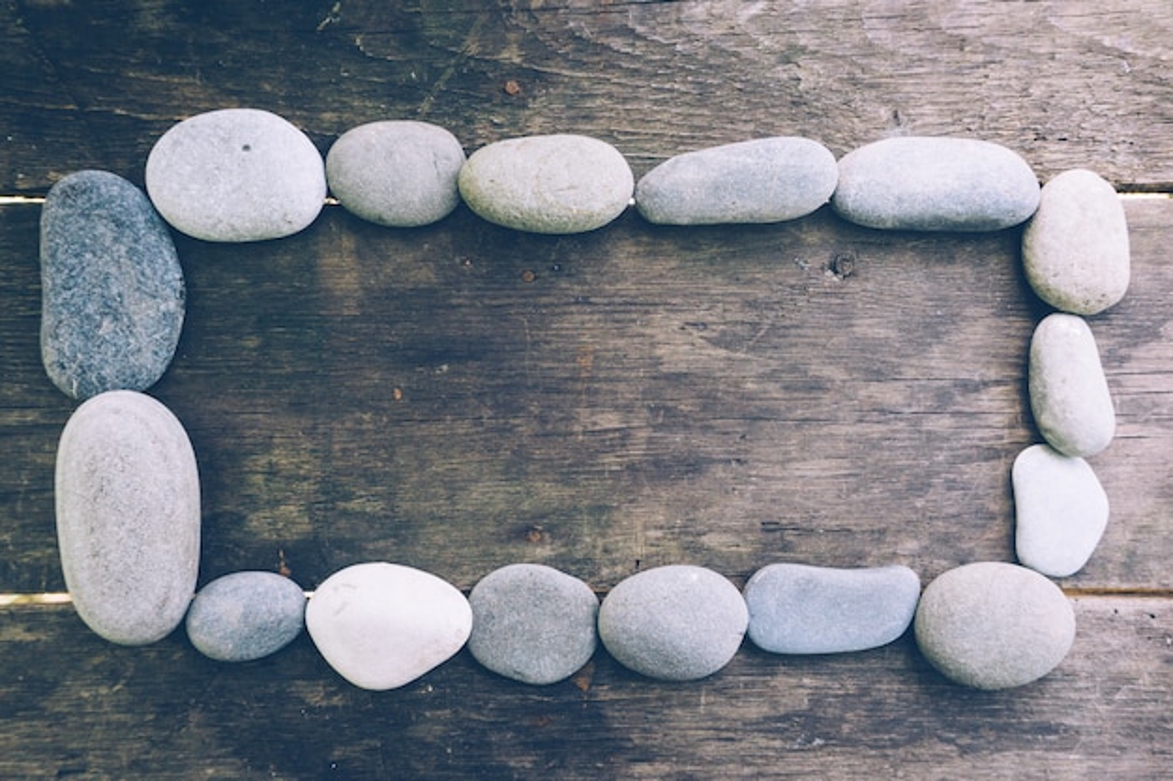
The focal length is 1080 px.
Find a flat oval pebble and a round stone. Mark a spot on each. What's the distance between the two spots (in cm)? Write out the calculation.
Flat oval pebble: at (128, 515), depth: about 35.6 cm
Round stone: at (237, 176), depth: about 37.1 cm
Difference across the image: about 11.8 cm
Depth difference = 37.1 - 35.6 = 1.5 cm
Straight-line distance = sqrt(difference across the image^2 + depth difference^2) = sqrt(11.8^2 + 1.5^2) = 11.9 cm
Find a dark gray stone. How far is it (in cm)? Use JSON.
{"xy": [107, 287], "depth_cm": 36.5}
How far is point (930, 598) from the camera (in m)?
0.38
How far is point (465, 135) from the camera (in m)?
0.39
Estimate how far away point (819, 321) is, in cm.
38.8
